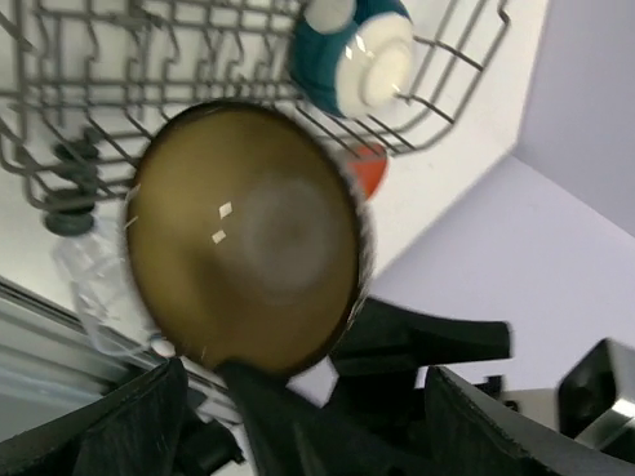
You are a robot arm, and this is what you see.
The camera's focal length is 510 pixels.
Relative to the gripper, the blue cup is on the right.
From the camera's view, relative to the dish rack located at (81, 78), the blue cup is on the right.
